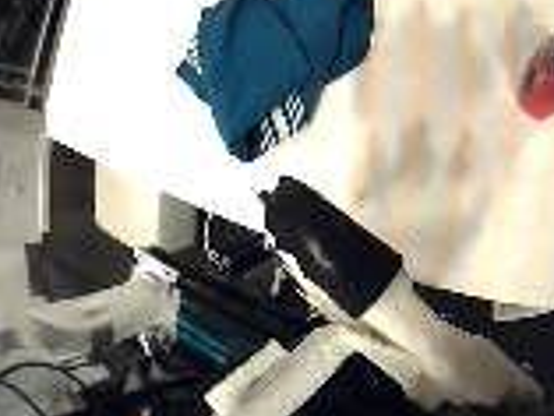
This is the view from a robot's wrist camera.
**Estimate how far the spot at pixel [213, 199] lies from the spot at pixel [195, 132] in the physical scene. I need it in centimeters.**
roughly 13.8cm

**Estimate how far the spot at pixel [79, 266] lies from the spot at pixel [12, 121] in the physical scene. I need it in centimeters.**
roughly 183.9cm

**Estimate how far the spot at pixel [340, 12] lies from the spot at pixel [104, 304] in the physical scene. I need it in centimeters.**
roughly 57.2cm

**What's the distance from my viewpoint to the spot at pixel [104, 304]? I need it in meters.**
roughly 0.397m

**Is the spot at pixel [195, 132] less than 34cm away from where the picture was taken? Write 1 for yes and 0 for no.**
0

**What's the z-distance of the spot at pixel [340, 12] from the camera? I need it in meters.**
roughly 0.279m

